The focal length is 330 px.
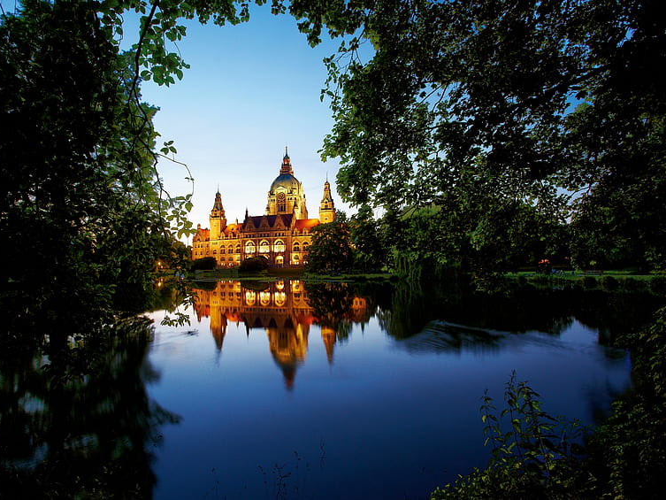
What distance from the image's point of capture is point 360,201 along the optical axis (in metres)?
5.40

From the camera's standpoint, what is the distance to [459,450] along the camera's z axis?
8.03 m

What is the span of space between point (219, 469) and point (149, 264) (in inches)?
238

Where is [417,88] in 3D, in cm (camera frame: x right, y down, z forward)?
(126, -242, 497)

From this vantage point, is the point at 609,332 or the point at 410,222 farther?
the point at 609,332

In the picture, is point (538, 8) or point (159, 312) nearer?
point (538, 8)

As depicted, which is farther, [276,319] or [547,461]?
[276,319]

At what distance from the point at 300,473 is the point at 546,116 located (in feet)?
26.6

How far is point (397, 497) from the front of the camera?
6498mm

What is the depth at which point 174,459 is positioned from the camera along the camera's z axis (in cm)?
767

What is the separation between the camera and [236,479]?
23.3ft

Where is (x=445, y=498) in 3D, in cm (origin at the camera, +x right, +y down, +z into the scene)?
(175, 388, 519)

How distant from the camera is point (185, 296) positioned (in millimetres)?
3577

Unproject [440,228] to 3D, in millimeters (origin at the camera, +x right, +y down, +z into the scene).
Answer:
(1839, -365, 5667)

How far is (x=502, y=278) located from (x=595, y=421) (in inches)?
268

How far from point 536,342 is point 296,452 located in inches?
610

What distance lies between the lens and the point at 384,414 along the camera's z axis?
1011 cm

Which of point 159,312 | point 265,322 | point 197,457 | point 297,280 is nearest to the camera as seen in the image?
point 197,457

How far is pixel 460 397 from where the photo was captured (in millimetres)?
11296

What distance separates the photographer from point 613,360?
47.5 ft

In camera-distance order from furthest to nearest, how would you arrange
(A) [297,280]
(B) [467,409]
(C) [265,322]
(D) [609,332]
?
(A) [297,280]
(C) [265,322]
(D) [609,332]
(B) [467,409]

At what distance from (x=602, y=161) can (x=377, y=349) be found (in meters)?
14.4

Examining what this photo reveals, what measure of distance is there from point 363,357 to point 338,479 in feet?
30.5
